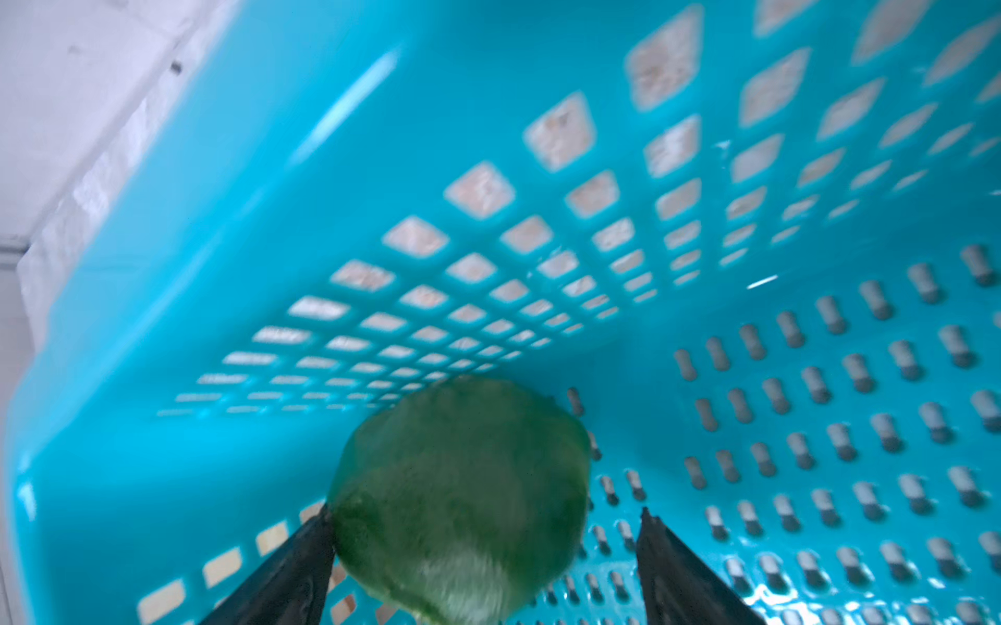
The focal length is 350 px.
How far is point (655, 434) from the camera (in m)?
0.116
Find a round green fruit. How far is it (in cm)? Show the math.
Location: (460, 498)
Edge pixels: (330, 487), (586, 514)
Size in pixels = sqrt((586 - 330)**2 + (514 - 487)**2) = 257 px
Physical size ~ 7.2 cm
Depth = focal length * physical size / size in pixels = 350 * 7.2 / 257 = 9.8 cm
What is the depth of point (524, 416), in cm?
10.3
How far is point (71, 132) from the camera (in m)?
0.248
